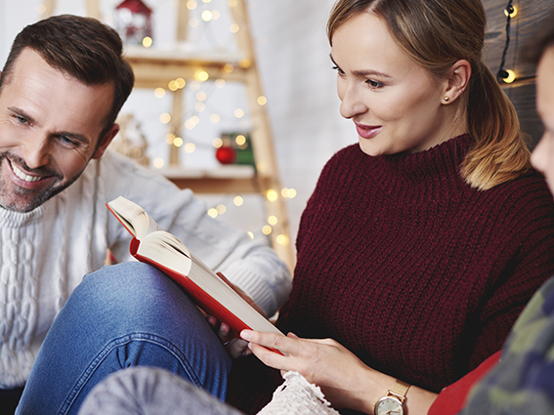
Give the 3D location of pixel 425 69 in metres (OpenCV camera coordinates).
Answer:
(0.23, -0.22, 0.93)

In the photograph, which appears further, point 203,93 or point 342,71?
point 203,93

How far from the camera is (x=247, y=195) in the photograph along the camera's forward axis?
3354mm

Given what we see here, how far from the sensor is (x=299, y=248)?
3.80ft

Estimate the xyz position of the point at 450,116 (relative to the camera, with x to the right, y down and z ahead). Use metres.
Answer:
(0.29, -0.15, 1.00)

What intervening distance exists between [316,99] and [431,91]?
1677mm

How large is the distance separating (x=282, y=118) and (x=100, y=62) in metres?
1.95

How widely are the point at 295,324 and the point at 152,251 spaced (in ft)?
1.17

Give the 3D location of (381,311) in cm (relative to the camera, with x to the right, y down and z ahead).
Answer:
(16, 16, 94)

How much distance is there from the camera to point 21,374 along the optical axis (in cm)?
114

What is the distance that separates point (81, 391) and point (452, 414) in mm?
517

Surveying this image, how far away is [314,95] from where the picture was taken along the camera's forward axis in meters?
2.63

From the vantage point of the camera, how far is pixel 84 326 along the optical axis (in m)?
0.87

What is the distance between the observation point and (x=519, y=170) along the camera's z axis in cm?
90

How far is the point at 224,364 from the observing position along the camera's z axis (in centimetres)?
91

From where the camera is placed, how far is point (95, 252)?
1298 millimetres

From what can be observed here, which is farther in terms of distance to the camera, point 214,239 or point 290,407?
point 214,239

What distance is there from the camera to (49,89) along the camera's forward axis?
3.49 ft

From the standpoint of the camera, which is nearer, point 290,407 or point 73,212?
point 290,407

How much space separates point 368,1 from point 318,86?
166cm

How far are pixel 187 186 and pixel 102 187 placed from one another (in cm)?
95

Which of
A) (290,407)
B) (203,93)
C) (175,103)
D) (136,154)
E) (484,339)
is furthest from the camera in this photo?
(203,93)

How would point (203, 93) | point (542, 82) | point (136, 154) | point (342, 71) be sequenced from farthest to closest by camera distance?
point (203, 93)
point (136, 154)
point (342, 71)
point (542, 82)
